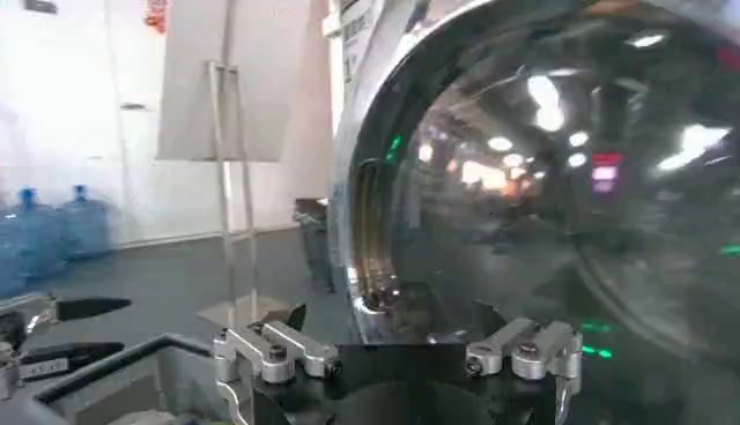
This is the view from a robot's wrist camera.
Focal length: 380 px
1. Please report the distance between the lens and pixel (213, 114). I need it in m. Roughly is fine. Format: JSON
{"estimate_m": 1.39}
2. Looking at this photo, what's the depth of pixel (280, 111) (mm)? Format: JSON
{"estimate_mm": 1606}
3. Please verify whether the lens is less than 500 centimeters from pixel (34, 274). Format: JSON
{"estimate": true}
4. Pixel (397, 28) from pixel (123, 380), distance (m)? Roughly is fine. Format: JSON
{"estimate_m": 0.96}
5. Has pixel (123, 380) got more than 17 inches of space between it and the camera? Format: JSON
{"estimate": true}
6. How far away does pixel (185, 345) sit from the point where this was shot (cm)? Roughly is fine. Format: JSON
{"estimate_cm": 95}
